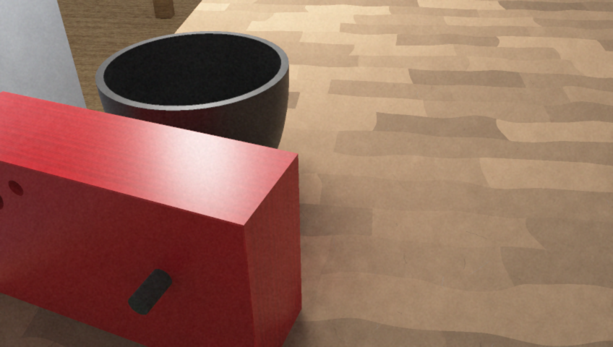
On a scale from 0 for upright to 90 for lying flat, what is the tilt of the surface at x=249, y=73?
around 6 deg
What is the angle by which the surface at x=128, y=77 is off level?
around 87 deg
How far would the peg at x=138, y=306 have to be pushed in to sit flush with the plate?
around 1.4 cm
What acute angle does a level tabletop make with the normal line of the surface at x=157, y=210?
around 0 deg
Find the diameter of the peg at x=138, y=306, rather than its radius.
around 0.8 cm
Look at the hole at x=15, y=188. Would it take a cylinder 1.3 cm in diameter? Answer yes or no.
no
